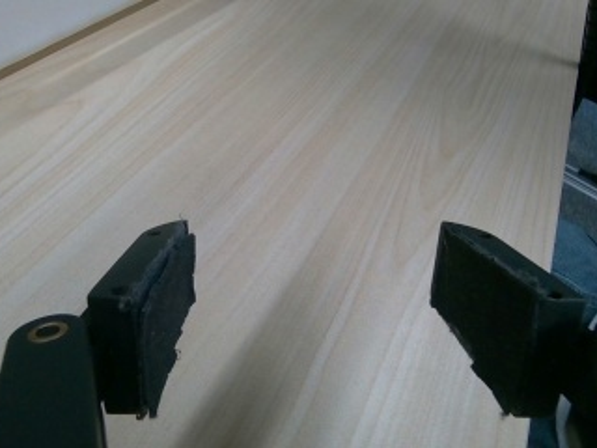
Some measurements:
Tell me the distance from the viewpoint to point (x=584, y=409).
=> 67 millimetres
does point (x=127, y=288) sit closer to the lens than point (x=10, y=133) does
Reply YES or NO.
=> YES
Point (x=547, y=256) is how far from the camera?
=> 213 millimetres
depth from camera for point (x=484, y=320)
=> 85 millimetres
point (x=364, y=43) further from lens than point (x=234, y=176)
Reply YES or NO.
=> YES
